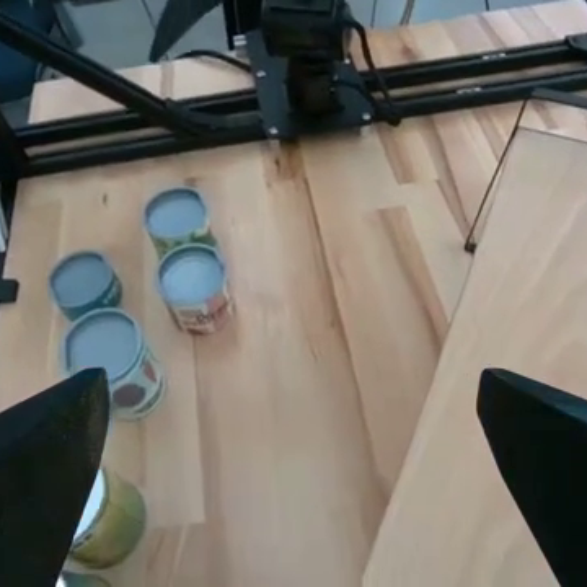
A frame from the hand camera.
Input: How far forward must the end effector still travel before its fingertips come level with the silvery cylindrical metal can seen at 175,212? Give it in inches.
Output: approx. 16.0 in
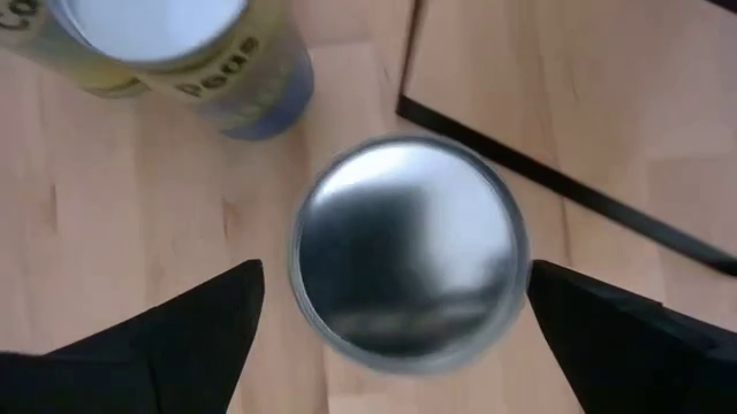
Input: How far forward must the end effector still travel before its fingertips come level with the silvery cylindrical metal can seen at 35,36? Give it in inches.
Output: approx. 2.6 in
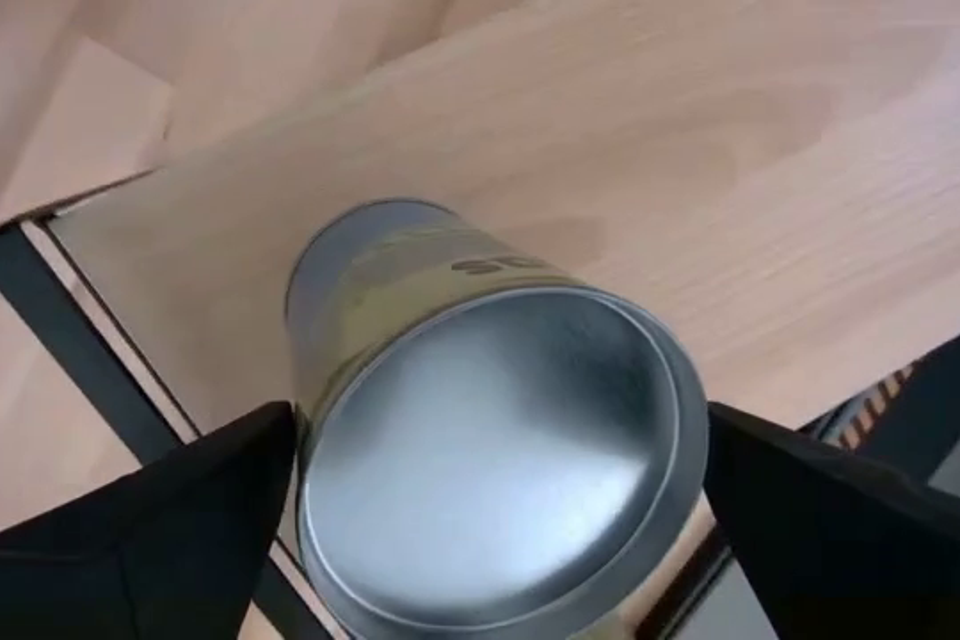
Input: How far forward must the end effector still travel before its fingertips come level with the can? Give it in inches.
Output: approx. 0.2 in
